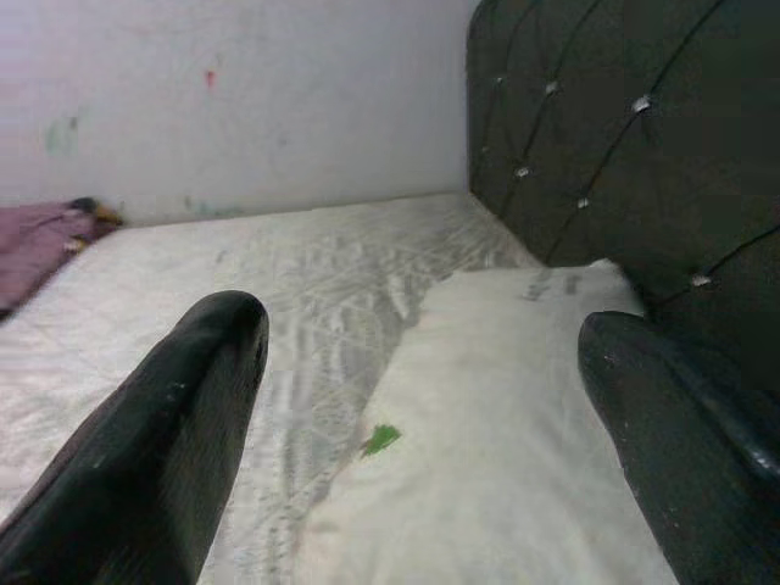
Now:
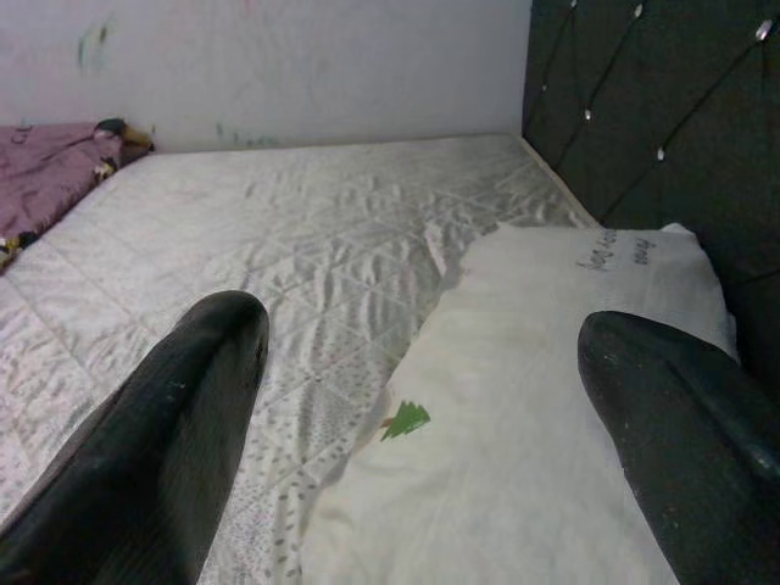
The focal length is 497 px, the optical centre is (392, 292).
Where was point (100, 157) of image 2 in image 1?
[69, 235]
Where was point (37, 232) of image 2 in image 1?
[12, 309]
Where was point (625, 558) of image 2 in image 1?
[566, 523]
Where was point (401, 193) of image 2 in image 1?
[363, 250]
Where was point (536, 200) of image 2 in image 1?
[486, 249]
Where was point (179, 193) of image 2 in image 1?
[151, 263]
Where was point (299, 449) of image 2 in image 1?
[285, 486]
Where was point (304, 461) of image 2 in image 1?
[290, 496]
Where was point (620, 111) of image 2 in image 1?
[547, 168]
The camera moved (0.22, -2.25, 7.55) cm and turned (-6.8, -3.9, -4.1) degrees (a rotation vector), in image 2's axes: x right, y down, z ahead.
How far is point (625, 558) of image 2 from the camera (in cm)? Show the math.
In image 1: (566, 523)
Lens distortion: small
Corrected for the turn = (566, 523) rotated by (6.8, 3.9, 4.1) degrees = (581, 472)
Disparity in y = 472 - 558 = -86 px
Pixels from centre = 472 - 292 = 180 px
Depth = (focal length × move down - pixels from centre × move ahead) / disparity = (497 × (-2.25) - 180 × 7.55) / (-86) = (-1118.25 - 1359) / (-86) = -2477.25 / (-86) = 28.8 cm
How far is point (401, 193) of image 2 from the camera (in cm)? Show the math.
In image 1: (363, 250)
Lens distortion: small
Corrected for the turn = (363, 250) rotated by (6.8, 3.9, 4.1) degrees = (402, 189)
Disparity in y = 189 - 193 = -4 px, too small to triangulate
Depth by eye ≈ 110.3 cm
